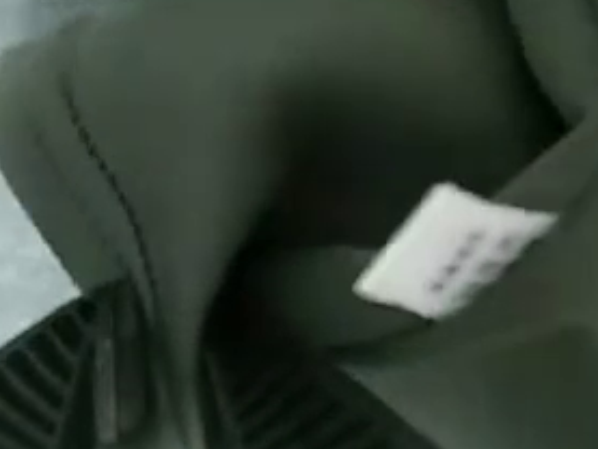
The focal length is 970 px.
### Range to point (119, 245)?
130 mm, roughly.

### Camera distance of point (592, 234)?
126 mm from the camera.

### From the camera, how far is point (277, 374)?
It's 114 mm away.

### how far apart point (573, 378) and point (277, 374)
About 46 mm apart.

### Work out how far point (119, 245) is from point (592, 234).
roughly 60 mm

### Find the distance between point (251, 191) and the camera.
Around 128 mm.

